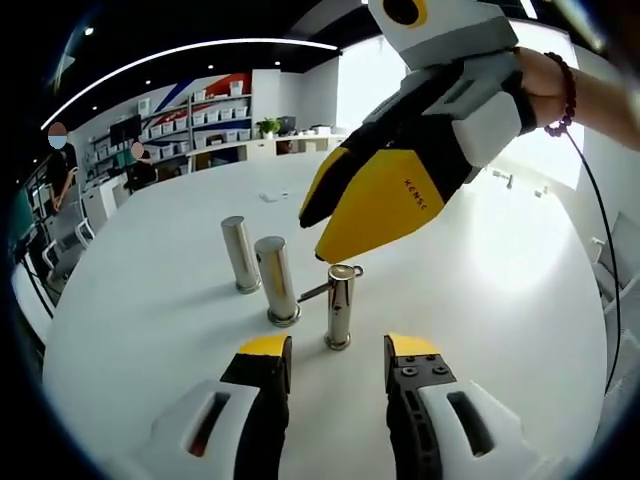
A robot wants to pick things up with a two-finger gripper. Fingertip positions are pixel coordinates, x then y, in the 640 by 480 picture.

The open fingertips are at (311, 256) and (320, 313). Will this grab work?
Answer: No

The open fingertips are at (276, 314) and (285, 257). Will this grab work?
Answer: Yes

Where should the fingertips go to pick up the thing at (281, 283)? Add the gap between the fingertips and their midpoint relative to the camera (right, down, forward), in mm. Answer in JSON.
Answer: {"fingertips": [[253, 308], [300, 261]], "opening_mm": 54, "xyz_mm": [-36, 26, 138]}

